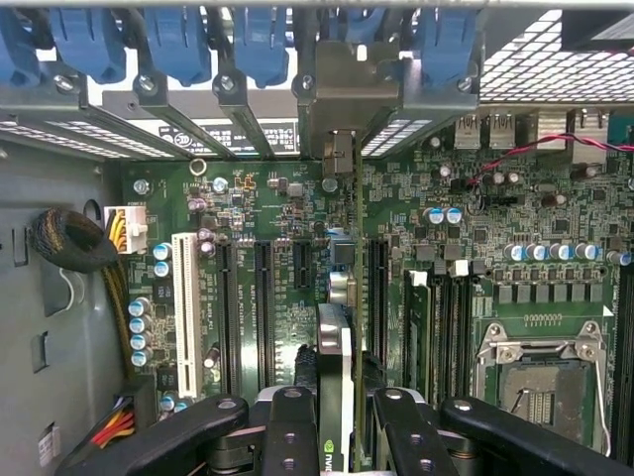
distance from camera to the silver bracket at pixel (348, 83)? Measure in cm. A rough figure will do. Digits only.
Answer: 10
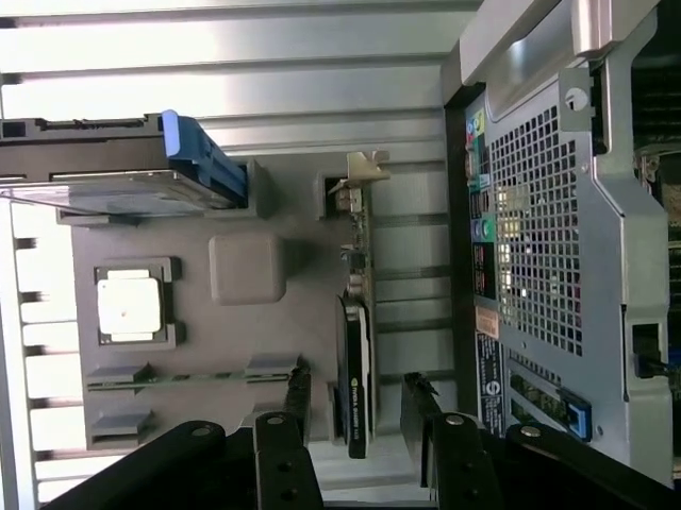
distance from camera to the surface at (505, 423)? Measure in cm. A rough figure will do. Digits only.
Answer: 30
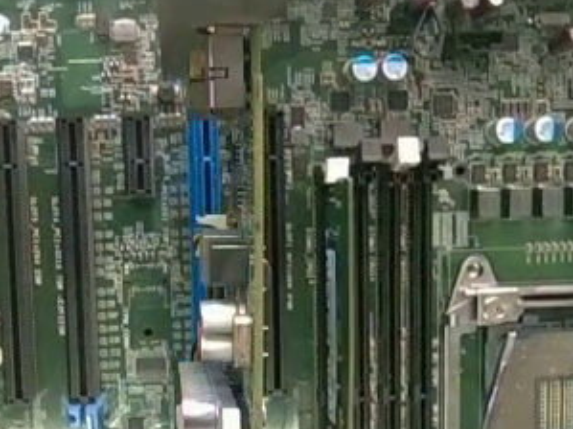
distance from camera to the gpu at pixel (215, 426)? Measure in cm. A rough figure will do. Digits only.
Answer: 13
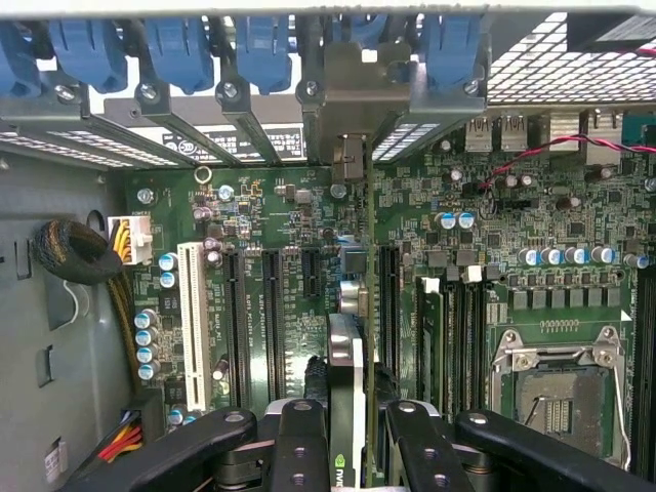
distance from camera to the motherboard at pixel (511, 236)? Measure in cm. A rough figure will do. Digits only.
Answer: 22
